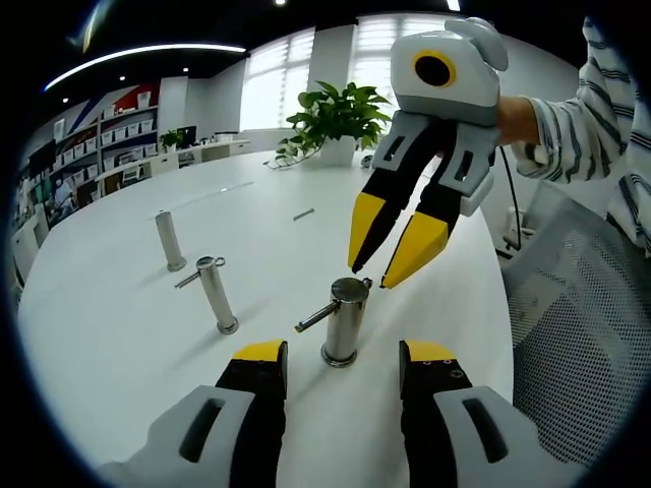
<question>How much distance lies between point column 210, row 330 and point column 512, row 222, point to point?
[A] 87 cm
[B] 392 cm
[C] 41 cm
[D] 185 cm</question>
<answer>D</answer>
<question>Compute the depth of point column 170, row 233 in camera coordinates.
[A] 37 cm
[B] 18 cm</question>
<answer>B</answer>
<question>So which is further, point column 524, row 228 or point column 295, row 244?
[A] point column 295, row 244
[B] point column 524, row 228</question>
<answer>B</answer>
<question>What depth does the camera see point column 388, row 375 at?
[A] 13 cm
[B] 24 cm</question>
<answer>A</answer>
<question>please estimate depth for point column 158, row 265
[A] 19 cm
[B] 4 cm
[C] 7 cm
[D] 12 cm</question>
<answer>A</answer>
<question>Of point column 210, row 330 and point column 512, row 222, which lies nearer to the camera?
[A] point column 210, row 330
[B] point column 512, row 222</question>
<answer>A</answer>
